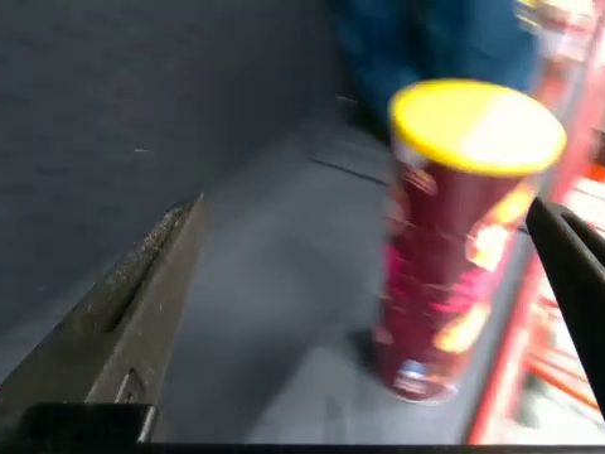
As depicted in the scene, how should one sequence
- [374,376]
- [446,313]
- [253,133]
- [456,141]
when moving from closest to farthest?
[456,141]
[446,313]
[374,376]
[253,133]

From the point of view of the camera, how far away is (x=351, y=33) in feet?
1.419

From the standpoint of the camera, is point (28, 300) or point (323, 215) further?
point (323, 215)

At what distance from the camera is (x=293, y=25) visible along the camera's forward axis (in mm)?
402

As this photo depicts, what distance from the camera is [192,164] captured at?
34.2 cm

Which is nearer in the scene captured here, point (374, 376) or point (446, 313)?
point (446, 313)

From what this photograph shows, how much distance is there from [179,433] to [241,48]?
0.293 metres

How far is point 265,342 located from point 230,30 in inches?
9.58

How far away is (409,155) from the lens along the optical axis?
0.487 feet

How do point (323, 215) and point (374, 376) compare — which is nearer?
point (374, 376)

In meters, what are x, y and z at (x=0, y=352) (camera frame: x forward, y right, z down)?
(0.257, -0.180, 0.075)

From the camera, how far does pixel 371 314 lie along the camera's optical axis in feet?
1.058

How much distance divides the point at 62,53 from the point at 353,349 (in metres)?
0.256

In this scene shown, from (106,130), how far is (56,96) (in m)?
0.036

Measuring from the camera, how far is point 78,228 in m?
0.274

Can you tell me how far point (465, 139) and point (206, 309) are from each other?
0.248 meters

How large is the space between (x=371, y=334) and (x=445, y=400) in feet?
0.226

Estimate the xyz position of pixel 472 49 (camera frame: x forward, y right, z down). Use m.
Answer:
(0.376, 0.157, -0.165)

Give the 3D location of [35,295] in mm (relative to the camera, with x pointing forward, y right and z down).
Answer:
(264, -164, 43)

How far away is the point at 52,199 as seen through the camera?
25.4 centimetres

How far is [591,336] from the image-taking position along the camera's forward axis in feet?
0.288

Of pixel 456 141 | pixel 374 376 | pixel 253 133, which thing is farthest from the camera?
pixel 253 133

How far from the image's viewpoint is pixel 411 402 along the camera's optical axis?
267 millimetres
